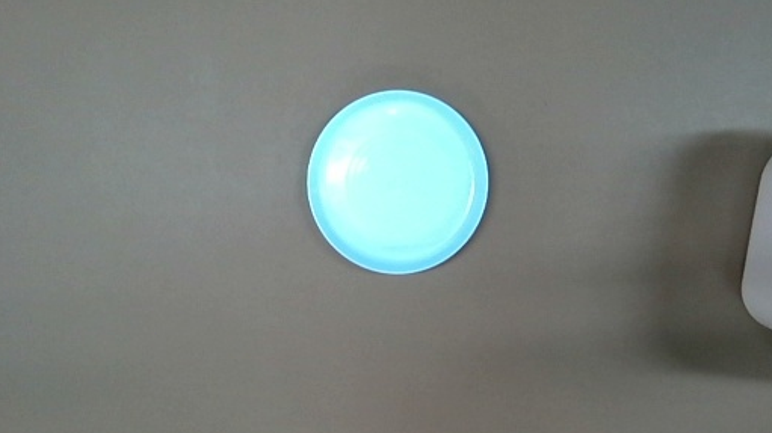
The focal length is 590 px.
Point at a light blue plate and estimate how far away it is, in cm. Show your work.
Pixel: (398, 166)
Edges: (398, 91), (398, 273)
Span in pixels = 273 - 91 = 182 px
True span ≈ 18.6 cm
Depth = focal length * true span / span in pixels = 590 * 18.6 / 182 = 60.3 cm
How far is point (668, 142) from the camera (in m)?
0.60
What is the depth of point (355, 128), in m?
0.60
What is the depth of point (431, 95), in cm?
60.2
